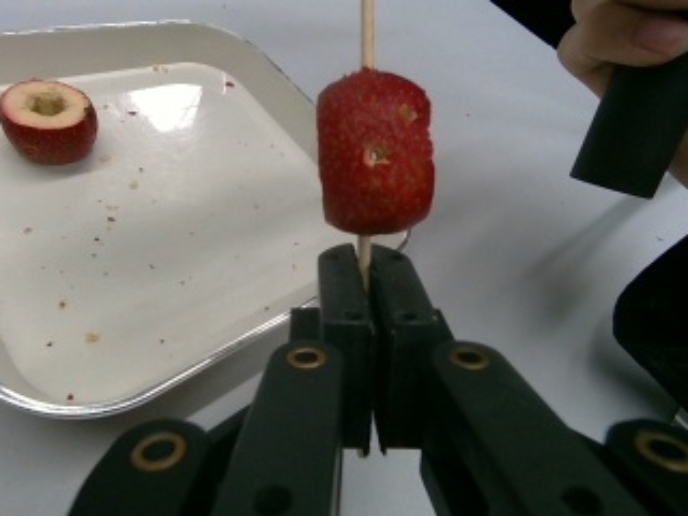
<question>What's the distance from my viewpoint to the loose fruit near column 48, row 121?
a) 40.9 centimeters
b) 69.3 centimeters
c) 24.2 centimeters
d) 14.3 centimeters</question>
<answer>d)</answer>
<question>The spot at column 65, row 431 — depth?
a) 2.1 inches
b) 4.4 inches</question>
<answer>b)</answer>
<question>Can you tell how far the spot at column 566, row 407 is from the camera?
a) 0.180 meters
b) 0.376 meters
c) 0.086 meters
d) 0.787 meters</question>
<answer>a)</answer>
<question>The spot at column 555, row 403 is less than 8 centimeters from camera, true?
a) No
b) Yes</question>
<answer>a)</answer>
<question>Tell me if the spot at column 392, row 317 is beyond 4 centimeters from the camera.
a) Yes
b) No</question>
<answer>a)</answer>
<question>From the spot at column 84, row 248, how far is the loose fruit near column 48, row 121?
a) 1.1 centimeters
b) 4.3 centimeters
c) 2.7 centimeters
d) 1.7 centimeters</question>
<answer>b)</answer>
